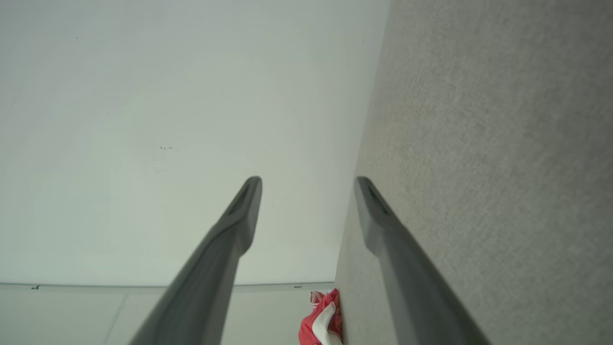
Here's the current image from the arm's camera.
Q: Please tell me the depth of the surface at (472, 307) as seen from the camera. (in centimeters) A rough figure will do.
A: 16 cm
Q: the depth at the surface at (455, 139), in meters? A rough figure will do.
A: 0.17 m
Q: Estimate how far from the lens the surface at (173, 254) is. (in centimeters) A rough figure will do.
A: 96 cm
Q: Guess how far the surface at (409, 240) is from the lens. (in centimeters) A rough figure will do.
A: 7 cm
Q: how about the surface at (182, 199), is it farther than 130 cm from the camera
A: No
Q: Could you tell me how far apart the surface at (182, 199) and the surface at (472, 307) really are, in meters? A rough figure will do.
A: 0.83 m
